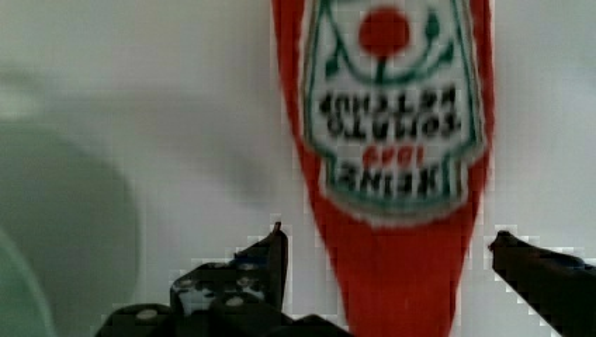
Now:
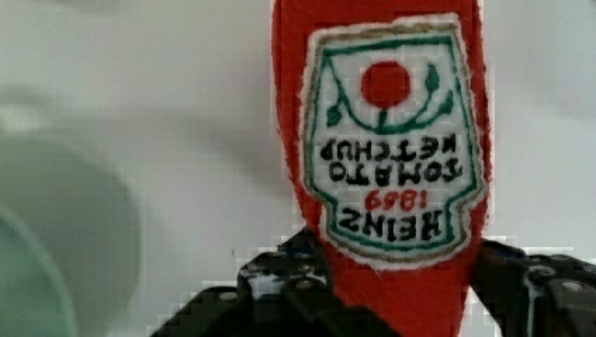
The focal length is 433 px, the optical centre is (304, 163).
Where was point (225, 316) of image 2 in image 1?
on the gripper
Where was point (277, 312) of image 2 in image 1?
on the gripper
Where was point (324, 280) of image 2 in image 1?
on the gripper
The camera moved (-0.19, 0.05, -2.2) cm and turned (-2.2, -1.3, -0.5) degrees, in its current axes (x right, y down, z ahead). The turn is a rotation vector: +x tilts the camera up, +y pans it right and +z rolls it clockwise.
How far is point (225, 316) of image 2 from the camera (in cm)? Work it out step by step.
Match in image 1: it moves with the camera, so can't triangulate
Depth ≈ 9.5 cm
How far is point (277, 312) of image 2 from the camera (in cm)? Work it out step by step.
Match in image 1: it moves with the camera, so can't triangulate
Depth ≈ 10.7 cm
